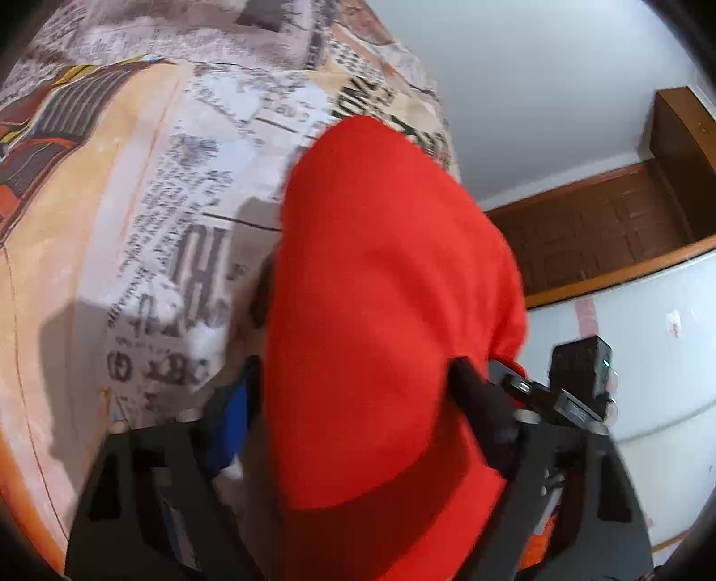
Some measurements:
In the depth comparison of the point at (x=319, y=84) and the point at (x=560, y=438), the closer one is the point at (x=560, y=438).
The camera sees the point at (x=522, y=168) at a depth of 62 in.
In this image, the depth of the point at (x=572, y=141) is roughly 47 in.
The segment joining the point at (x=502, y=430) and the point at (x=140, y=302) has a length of 6 in.
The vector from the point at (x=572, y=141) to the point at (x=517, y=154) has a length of 18 in.
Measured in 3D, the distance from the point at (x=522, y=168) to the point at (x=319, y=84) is 75 in.
